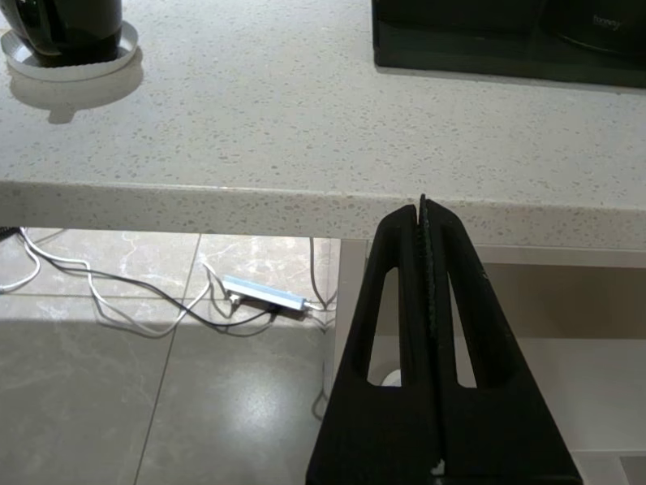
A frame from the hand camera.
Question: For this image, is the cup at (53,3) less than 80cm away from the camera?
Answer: Yes.

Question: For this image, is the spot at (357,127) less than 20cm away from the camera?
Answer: No.

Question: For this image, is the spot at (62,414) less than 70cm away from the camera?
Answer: No.

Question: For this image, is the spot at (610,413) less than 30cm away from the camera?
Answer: No.

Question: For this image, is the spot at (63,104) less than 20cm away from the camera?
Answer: No.

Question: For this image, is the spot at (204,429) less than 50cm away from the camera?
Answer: No.

